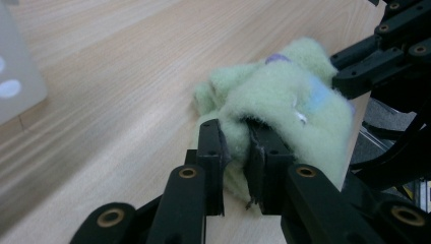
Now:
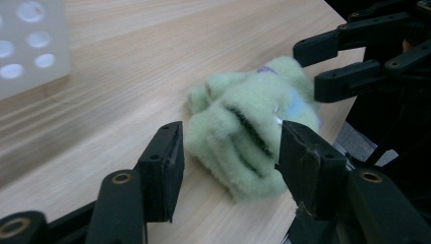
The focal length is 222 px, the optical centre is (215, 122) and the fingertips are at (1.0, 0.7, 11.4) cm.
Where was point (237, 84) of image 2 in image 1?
[241, 83]
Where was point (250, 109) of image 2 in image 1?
[264, 108]
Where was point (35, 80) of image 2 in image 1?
[5, 113]
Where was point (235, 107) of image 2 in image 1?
[245, 113]
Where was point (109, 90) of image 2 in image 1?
[96, 108]
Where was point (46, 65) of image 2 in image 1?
[11, 94]
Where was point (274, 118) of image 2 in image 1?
[296, 114]
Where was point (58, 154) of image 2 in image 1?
[48, 194]
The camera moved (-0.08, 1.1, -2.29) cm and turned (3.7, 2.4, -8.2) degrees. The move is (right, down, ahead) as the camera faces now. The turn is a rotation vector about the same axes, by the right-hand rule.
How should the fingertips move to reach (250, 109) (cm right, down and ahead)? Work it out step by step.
Same point in image 1: (264, 108)
Lens distortion: small
With the camera's turn undone = (264, 108) rotated by (-3.7, -2.4, 8.2) degrees = (255, 129)
Shift in y = 129 - 109 = 20 px
Pixels from centre = 129 - 122 = 7 px
Depth = (focal length * move down - pixels from centre * move ahead) / shift = (222 * 1.1 - 7 * (-2.29)) / 20 = (244.2 - (-16.03)) / 20 = 260.23 / 20 = 13.0 cm
Right of the camera = (x - centre x) * depth / focal length = (250 - 215) * 13.0 / 222 = 2.0 cm
Down from the camera = (y - centre y) * depth / focal length = (109 - 122) * 13.0 / 222 = -0.8 cm
From the fingertips = (right, down, depth) - fingertips = (2.0, -0.8, 13.0) - (1.0, 0.7, 11.4) = (1.0, -1.5, 1.6) cm
Is that point where the fingertips would close? no
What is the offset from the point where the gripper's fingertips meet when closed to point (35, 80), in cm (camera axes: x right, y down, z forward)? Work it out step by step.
Same point in image 1: (5, 113)
Lens distortion: small
With the camera's turn undone = (5, 113) rotated by (-3.7, -2.4, 8.2) degrees = (-10, 96)
Shift in x = -10 - 35 = -45 px
Pixels from centre = -10 - 215 = -225 px
Depth = (focal length * move right - pixels from centre * move ahead) / shift = (222 * (-0.08) - (-225) * (-2.29)) / (-45) = (-17.76 - 515.25) / (-45) = -533.01 / (-45) = 11.8 cm
Right of the camera = (x - centre x) * depth / focal length = (35 - 215) * 11.8 / 222 = -9.6 cm
Down from the camera = (y - centre y) * depth / focal length = (80 - 122) * 11.8 / 222 = -2.2 cm
From the fingertips = (right, down, depth) - fingertips = (-9.6, -2.2, 11.8) - (1.0, 0.7, 11.4) = (-10.6, -2.9, 0.4) cm
Is that point where the fingertips would close? no
